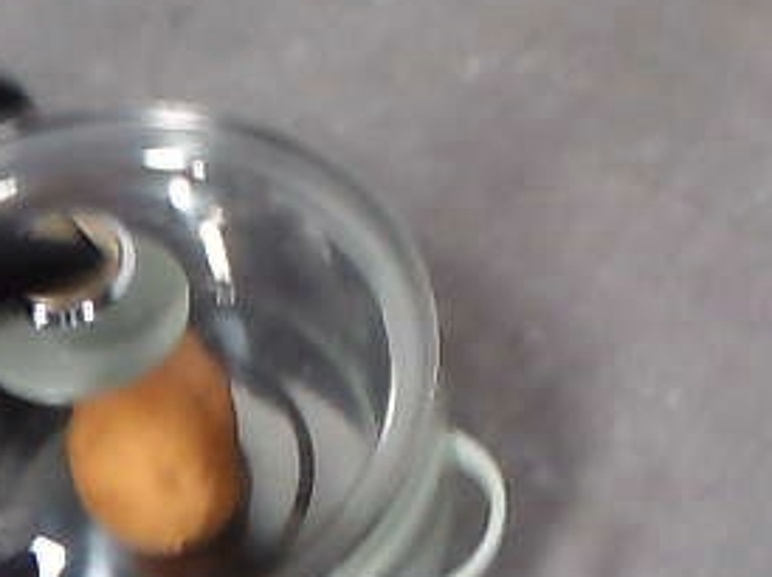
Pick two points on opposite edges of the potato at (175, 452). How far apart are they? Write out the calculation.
True span ≈ 6.5 cm
Edges: (87, 513), (234, 413)
Span in the image = sqrt((234 - 87)^2 + (513 - 413)^2) = 178 px
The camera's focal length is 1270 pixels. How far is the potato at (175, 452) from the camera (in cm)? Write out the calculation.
Distance from the camera = focal length * true span / span in the image = 1270 * 6.5 / 178 = 46.4 cm
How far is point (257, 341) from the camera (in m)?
0.541
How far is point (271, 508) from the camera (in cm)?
50.9
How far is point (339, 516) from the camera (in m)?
0.423
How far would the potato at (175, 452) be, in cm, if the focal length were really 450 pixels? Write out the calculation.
Distance from the camera = focal length * true span / span in the image = 450 * 6.5 / 178 = 16.4 cm
